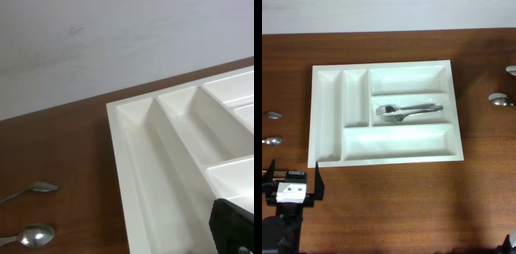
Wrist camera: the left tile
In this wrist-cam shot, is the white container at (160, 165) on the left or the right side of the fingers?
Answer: right
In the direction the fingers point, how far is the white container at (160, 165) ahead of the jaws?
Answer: Roughly 22.3 centimeters.
